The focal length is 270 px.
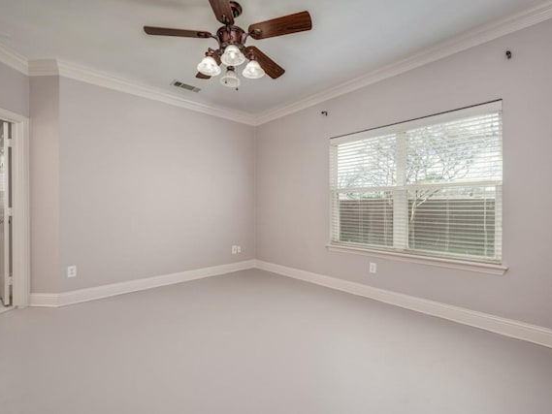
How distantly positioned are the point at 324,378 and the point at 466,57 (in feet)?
10.3

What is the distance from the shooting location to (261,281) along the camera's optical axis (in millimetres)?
4152

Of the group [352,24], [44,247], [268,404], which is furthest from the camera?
[44,247]

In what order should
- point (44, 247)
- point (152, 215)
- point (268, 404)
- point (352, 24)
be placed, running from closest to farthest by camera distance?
point (268, 404) < point (352, 24) < point (44, 247) < point (152, 215)

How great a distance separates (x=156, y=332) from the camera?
2.48 metres

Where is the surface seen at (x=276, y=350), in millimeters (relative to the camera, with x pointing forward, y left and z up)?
(2196, -5, -1148)

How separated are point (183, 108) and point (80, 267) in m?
2.57

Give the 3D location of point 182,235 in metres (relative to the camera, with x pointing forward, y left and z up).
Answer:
(4.14, 1.42, -0.43)

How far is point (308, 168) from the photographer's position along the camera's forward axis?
4224 mm

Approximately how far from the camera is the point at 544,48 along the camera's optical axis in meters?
2.32

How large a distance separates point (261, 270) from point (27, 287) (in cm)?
313

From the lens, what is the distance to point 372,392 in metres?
1.72

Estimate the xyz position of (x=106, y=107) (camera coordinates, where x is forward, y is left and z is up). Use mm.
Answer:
(3399, 2136, 1255)

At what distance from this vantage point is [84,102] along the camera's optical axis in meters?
3.24

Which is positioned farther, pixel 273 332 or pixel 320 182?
pixel 320 182

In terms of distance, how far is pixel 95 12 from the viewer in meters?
2.29

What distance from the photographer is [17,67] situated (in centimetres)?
293

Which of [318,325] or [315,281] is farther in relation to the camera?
[315,281]

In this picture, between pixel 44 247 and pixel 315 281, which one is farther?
pixel 315 281

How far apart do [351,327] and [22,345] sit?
2.83 metres

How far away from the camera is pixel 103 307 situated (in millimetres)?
3034

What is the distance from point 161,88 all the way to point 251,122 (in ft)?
5.57

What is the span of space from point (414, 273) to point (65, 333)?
3508mm
